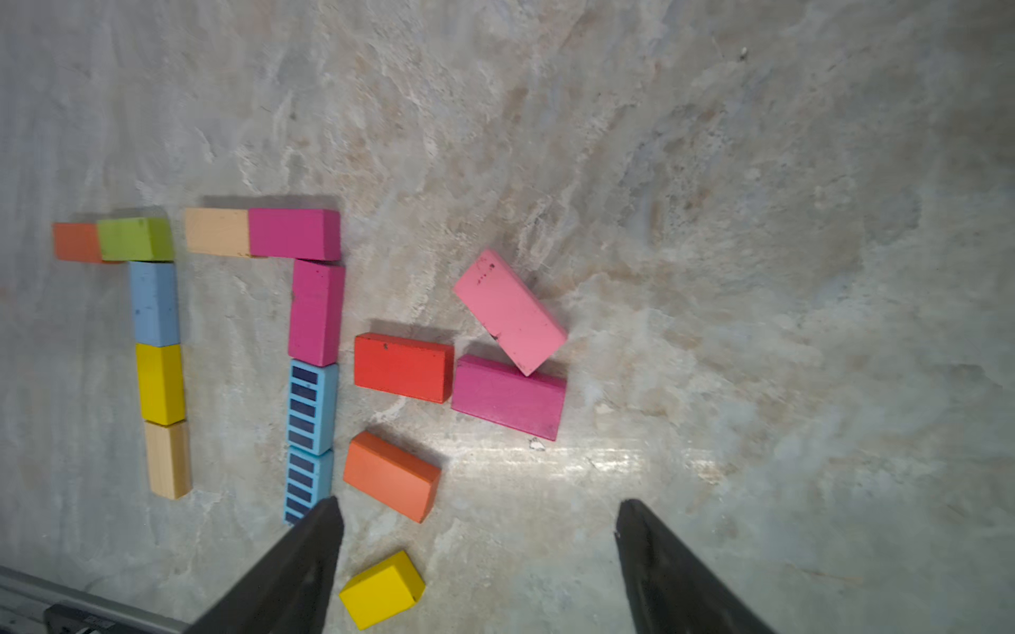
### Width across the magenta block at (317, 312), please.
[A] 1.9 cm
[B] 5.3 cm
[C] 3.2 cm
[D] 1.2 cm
C

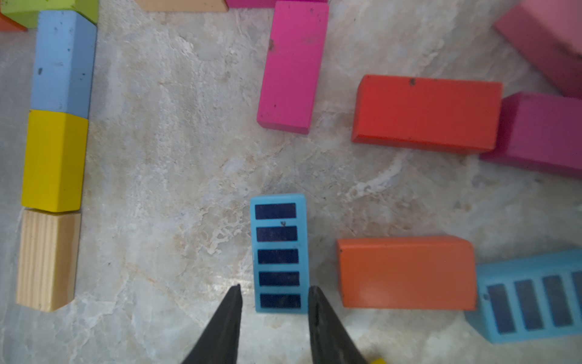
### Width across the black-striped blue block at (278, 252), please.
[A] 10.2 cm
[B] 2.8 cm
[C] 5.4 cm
B

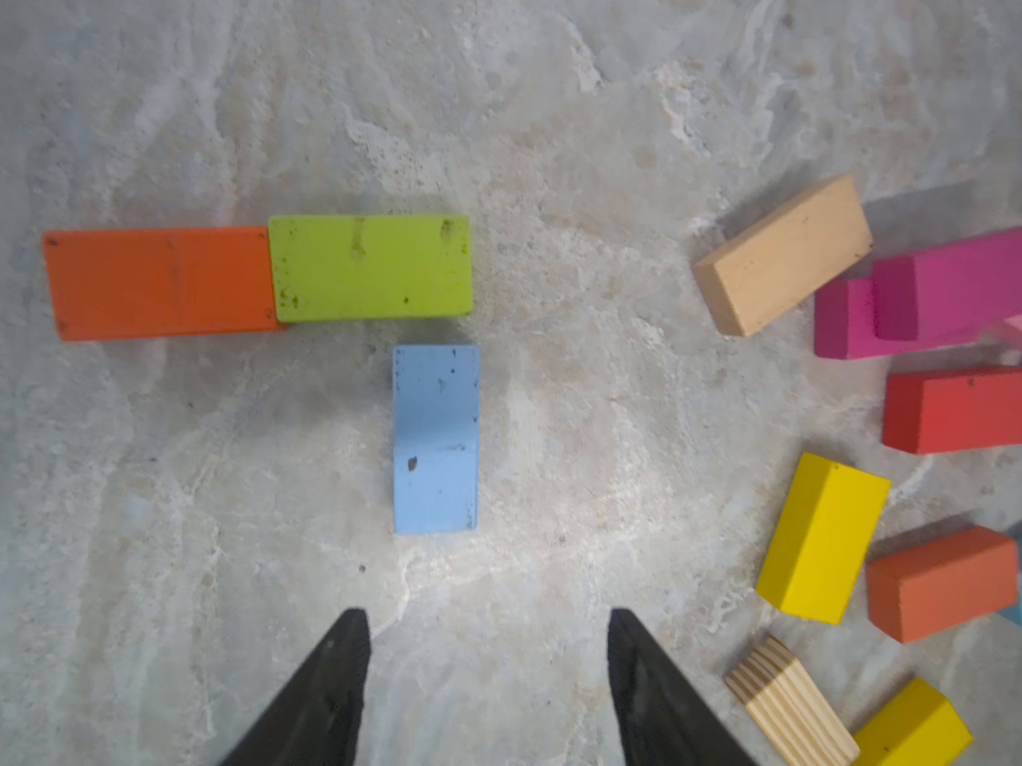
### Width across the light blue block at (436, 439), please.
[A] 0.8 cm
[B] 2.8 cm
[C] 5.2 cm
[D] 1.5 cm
B

